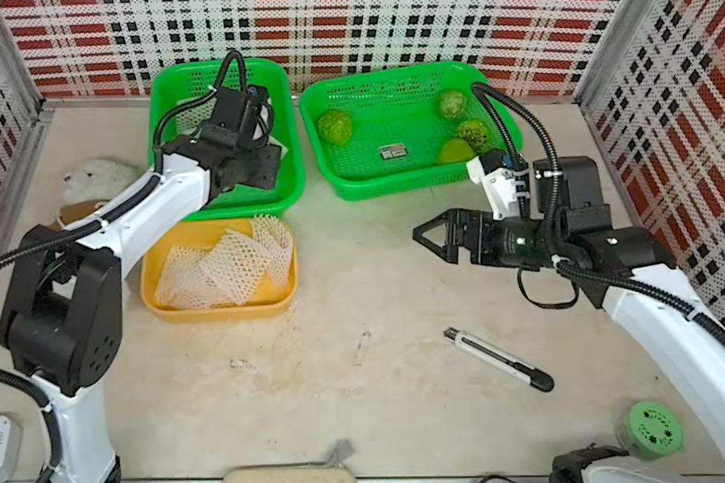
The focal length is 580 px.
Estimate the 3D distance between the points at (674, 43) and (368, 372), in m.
0.759
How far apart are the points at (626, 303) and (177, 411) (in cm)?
60.7
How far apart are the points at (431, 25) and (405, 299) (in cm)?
54.7
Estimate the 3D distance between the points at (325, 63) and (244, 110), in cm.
53.9
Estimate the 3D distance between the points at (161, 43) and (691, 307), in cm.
97.3
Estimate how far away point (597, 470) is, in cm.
63.2
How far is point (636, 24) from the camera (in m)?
1.079
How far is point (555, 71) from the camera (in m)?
1.233
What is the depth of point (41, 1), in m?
1.092
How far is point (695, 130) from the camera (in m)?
0.954
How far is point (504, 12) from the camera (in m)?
1.130
